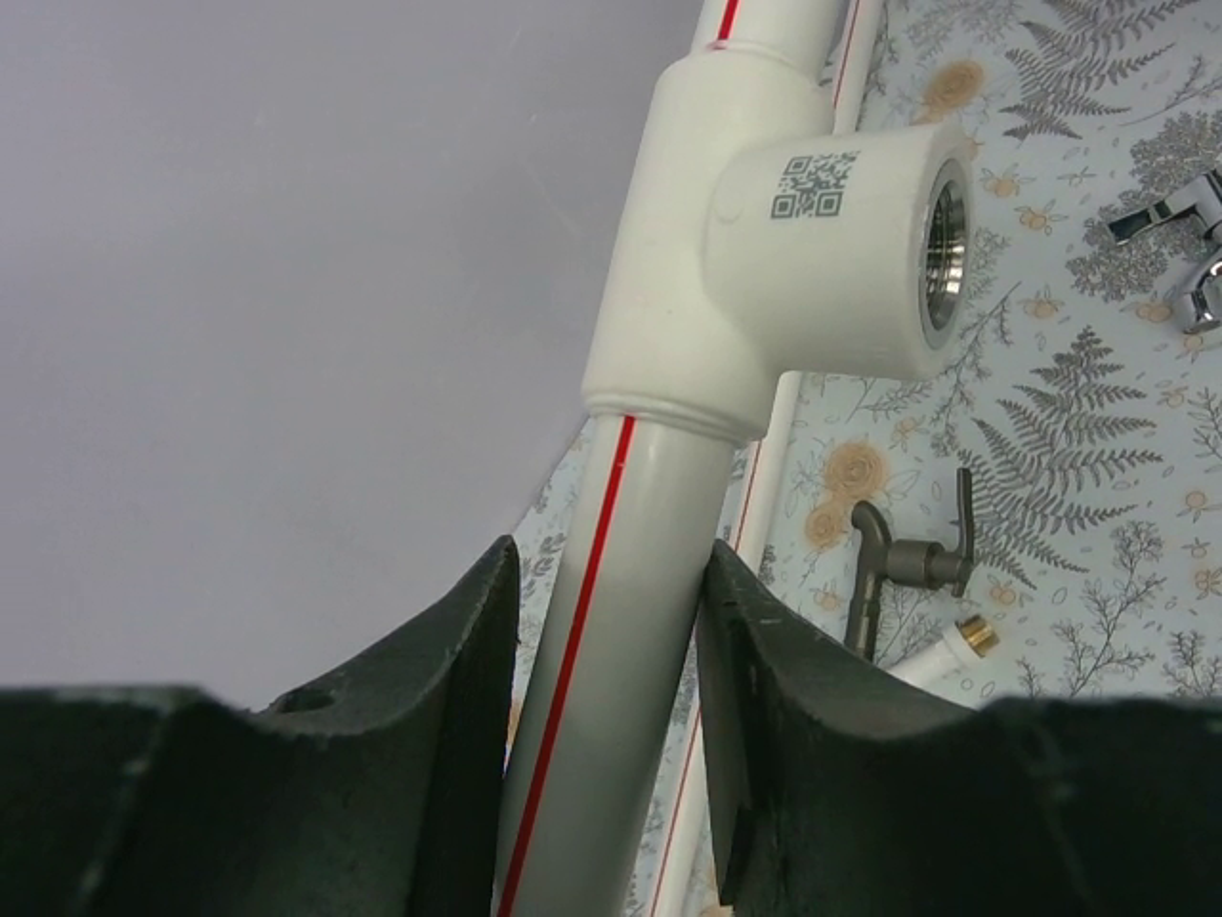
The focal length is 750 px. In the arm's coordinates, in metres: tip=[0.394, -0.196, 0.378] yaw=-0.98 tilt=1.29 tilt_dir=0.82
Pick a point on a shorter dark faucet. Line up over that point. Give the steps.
Shorter dark faucet: at (923, 564)
Going straight down, the gripper lands at: (612, 559)
Gap right in the picture ≈ -0.040 m (measured parallel to the ground, though from here the point appears right of the landing spot)
Gap up in the picture ≈ 0.059 m
Picture right, in the arm's axes = (cos(yaw), sin(yaw)) = (cos(-0.98), sin(-0.98)) = (0.557, -0.830)
Picture up, in the arm's axes = (-sin(yaw), cos(yaw)) = (0.830, 0.557)
Move = gap right * picture right + gap up * picture up = -0.040 * (0.557, -0.830) + 0.059 * (0.830, 0.557) = (0.027, 0.066) m
New position = tip + move = (0.394, -0.196) + (0.027, 0.066) = (0.421, -0.130) m
Distance to move = sqrt(0.027^2 + 0.066^2) = 0.071 m
Lined up to begin with (within 0.02 m)? 0.071 >= 0.02, so no
